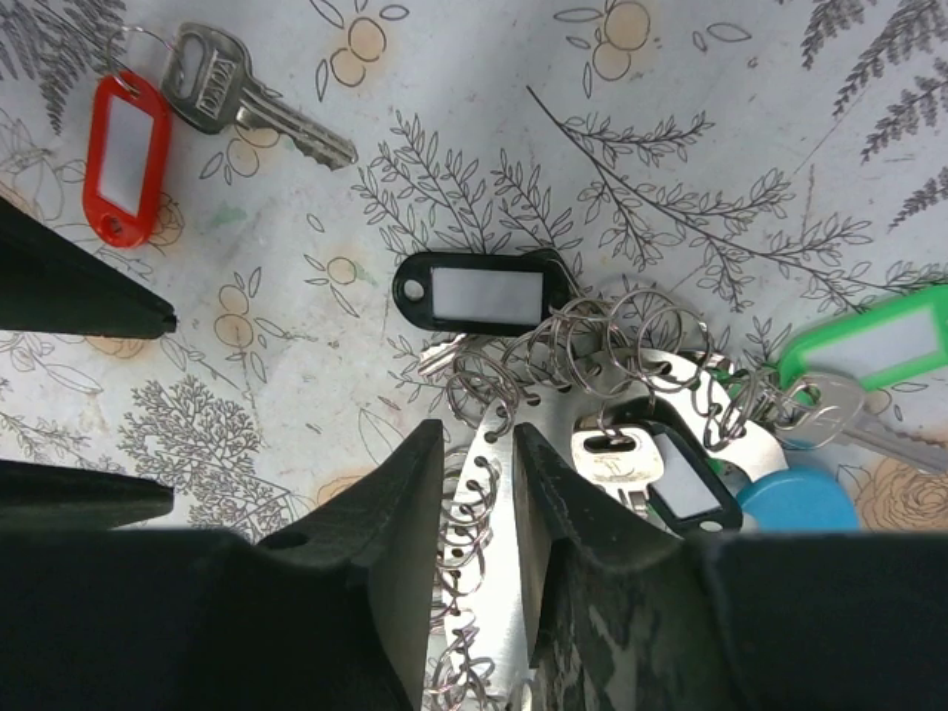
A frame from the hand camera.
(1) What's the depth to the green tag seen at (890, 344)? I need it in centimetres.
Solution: 14.7
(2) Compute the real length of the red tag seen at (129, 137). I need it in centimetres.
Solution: 4.7
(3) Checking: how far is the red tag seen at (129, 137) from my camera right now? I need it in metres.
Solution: 0.153
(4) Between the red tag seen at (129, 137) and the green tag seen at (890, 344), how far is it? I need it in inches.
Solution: 8.1
